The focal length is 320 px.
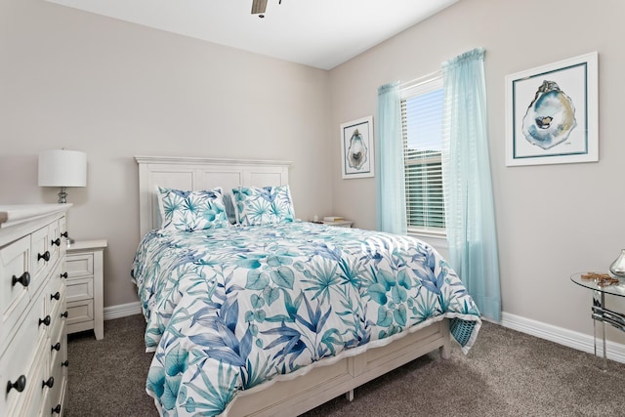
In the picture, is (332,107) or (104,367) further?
(332,107)

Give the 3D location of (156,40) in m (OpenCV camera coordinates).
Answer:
(-1.56, -1.68, 3.21)

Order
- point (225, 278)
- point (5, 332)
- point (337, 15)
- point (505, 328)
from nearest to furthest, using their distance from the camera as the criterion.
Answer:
point (5, 332) → point (225, 278) → point (505, 328) → point (337, 15)

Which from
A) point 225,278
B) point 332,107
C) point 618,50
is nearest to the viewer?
point 225,278

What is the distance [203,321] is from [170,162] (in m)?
2.40

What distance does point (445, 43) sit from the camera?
2.98 m

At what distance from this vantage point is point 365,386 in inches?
71.6

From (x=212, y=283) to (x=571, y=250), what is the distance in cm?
241

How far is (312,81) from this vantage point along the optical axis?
4340 mm

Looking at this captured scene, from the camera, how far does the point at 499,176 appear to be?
2629 millimetres

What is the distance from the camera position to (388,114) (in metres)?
3.54

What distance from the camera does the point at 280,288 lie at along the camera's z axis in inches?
56.5

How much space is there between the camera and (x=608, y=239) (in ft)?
6.82

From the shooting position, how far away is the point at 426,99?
3.26 meters

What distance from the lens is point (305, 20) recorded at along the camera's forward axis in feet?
10.3

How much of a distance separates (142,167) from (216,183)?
2.39 ft

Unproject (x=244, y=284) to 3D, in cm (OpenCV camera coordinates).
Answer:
(-29, 33, 138)

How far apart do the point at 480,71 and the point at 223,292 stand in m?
2.70

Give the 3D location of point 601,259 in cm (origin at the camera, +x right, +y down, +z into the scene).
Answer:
(190, 34, 212)

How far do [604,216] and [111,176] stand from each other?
12.9 ft

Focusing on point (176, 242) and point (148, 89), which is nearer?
point (176, 242)

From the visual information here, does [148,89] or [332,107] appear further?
[332,107]

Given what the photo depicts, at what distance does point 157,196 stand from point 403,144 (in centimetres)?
258
